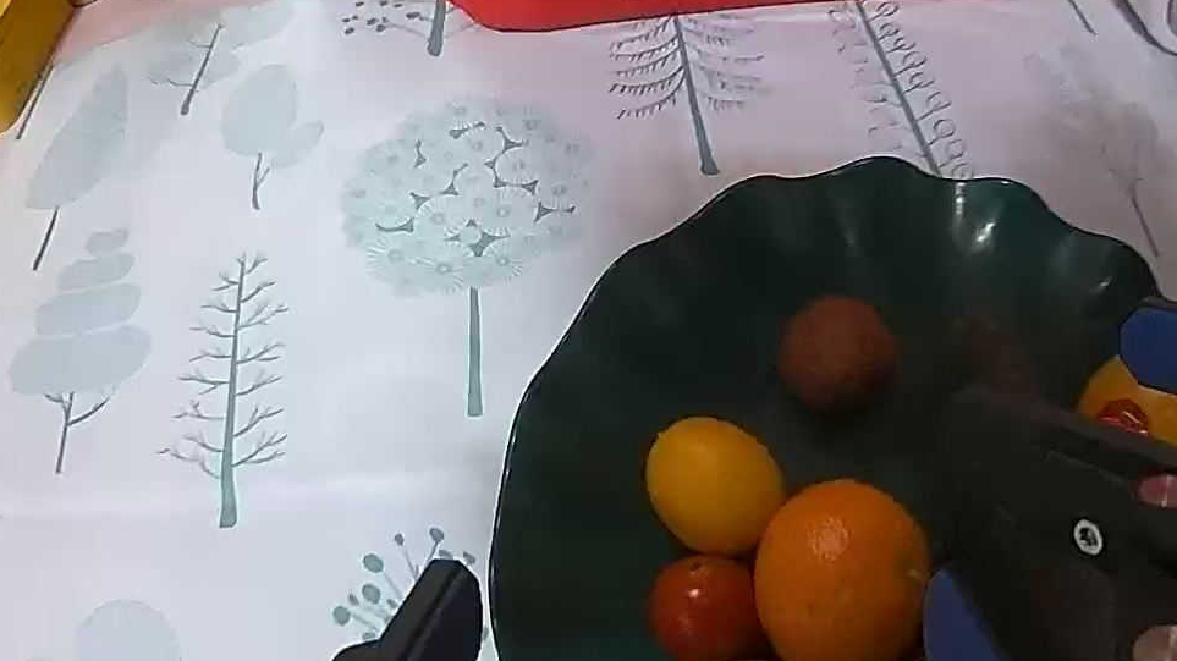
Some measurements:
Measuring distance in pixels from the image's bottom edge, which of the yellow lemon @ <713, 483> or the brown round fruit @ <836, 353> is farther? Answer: the brown round fruit
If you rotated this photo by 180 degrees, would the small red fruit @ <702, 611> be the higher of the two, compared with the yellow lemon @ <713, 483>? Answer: yes
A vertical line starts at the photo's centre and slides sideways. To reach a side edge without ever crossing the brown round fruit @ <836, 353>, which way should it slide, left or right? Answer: left
